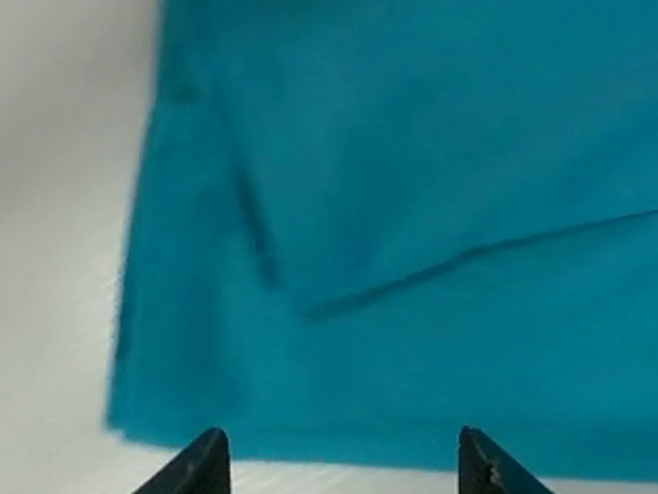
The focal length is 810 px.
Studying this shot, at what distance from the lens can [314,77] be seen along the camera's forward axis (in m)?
0.273

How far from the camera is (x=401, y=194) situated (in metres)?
0.264

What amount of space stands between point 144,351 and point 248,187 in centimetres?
6.3

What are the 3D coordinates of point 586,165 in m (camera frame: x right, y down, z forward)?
(0.083, -0.026, 0.263)

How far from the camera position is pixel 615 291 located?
0.253 metres

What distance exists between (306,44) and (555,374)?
0.440 feet

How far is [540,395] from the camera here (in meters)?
0.249

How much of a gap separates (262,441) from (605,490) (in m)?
0.110

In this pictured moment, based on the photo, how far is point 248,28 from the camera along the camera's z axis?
0.279m

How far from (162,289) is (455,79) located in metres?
0.117

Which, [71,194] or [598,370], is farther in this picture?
[71,194]

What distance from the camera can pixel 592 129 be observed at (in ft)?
0.867

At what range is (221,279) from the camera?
0.264 metres

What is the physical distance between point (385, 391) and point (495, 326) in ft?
0.132

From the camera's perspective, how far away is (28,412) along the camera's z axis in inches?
10.62

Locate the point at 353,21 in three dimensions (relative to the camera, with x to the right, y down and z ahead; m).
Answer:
(0.008, -0.073, 0.277)

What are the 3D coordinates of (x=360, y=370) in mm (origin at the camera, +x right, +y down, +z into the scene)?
(10, 39, 256)

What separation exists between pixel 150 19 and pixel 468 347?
15.4 centimetres

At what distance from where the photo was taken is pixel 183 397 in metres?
0.259

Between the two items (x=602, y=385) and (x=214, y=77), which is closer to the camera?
(x=602, y=385)
